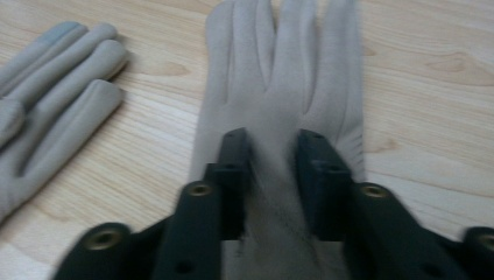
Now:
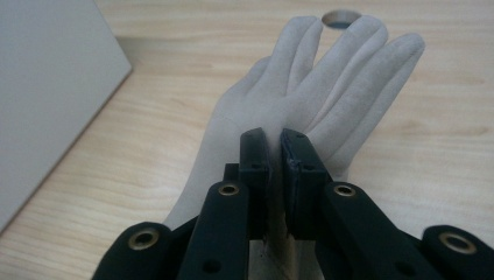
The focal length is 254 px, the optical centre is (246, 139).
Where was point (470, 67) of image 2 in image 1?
[373, 30]
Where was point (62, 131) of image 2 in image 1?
out of view
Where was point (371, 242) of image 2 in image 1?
on the gripper
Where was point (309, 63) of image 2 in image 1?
moved
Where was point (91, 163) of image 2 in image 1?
out of view
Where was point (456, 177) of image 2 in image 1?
hidden
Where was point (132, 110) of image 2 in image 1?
out of view
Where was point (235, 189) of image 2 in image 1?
on the gripper
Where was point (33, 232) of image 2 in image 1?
out of view
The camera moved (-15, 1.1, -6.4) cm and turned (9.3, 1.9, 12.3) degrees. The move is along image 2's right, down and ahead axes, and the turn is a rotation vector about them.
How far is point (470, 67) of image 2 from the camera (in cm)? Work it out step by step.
In image 1: (373, 30)
Lens distortion: small
Corrected for the turn = (373, 30) rotated by (-9.3, -1.9, -12.3) degrees = (336, 56)
Disparity in x = 336 − 470 = -134 px
Pixels from centre = 336 − 246 = 90 px
Depth = (focal length × move right − pixels from centre × move ahead) / disparity = (254 × (-15) − 90 × (-6.4)) / (-134) = (-3810 − (-576)) / (-134) = -3234 / (-134) = 24.1 cm
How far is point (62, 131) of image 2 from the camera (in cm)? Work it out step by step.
In image 1: out of view, so can't triangulate
Estimated depth ≈ 22.7 cm
